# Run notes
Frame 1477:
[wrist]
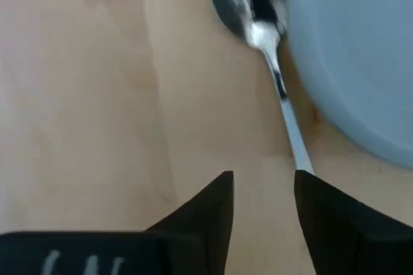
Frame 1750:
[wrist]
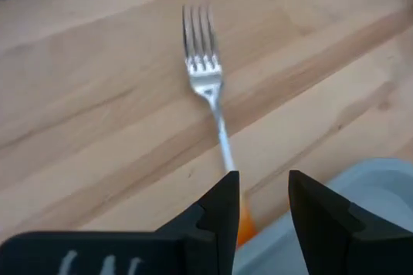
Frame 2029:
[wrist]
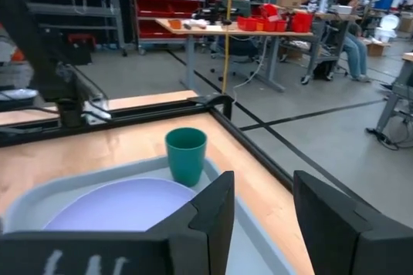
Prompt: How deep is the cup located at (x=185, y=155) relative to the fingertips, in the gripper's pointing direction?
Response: About 32.0 centimeters

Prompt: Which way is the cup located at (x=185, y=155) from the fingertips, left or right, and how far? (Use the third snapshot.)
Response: 10.8 centimeters left

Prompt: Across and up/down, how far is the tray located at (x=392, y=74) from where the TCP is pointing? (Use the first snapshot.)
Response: 5.8 centimeters right and 4.3 centimeters up

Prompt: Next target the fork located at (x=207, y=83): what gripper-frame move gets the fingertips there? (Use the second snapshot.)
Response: 3.8 centimeters left, 2.4 centimeters up and 12.5 centimeters forward

